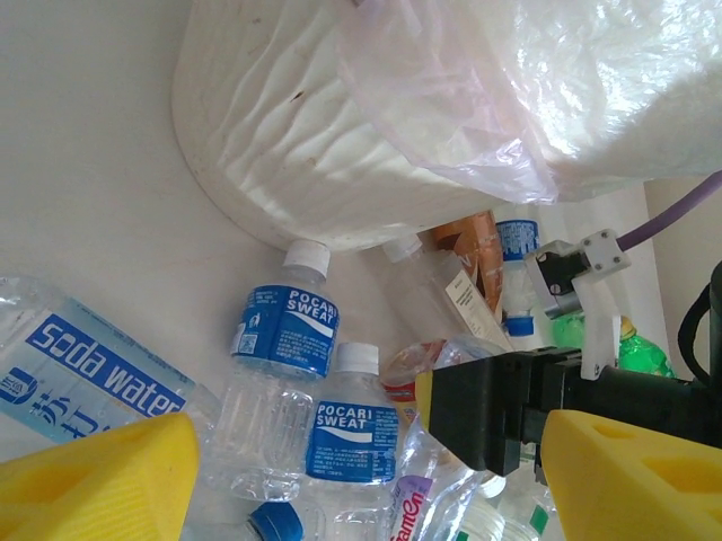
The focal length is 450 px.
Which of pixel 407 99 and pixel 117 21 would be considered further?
pixel 117 21

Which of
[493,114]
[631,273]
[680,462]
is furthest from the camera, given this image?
[631,273]

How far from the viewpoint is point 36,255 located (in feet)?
0.824

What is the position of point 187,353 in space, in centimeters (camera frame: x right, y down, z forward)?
(-11.2, 5.4, 28.6)

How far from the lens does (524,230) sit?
455 millimetres

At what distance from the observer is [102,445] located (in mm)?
76

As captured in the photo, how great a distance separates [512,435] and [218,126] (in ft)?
0.775

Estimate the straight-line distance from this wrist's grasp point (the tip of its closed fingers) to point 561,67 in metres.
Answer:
0.107

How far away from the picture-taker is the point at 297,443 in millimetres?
254

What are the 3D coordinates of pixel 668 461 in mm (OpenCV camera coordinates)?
(49, 30, 70)

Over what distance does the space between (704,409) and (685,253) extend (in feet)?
2.350

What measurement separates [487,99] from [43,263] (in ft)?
0.837

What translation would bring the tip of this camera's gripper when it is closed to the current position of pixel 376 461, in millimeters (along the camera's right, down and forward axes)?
(8, 85, 182)

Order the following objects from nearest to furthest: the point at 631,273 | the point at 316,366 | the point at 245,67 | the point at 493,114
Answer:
the point at 493,114, the point at 245,67, the point at 316,366, the point at 631,273

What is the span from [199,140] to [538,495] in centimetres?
39.5

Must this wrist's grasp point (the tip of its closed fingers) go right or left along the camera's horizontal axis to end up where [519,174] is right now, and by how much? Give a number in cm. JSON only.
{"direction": "right", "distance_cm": 5.2}

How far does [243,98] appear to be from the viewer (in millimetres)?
232

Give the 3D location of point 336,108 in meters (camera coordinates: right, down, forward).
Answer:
(-0.010, -0.068, 0.186)

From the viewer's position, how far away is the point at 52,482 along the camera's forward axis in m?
0.071

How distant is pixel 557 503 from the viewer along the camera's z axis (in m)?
0.088

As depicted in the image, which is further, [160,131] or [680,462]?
[160,131]

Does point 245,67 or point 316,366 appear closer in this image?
point 245,67

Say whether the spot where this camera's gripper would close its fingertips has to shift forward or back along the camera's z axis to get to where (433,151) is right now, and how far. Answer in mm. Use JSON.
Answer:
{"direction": "forward", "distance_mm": 59}

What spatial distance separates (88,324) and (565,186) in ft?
0.719

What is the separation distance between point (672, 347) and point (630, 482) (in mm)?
796

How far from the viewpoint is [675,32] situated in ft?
0.339

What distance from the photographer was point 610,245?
213 mm
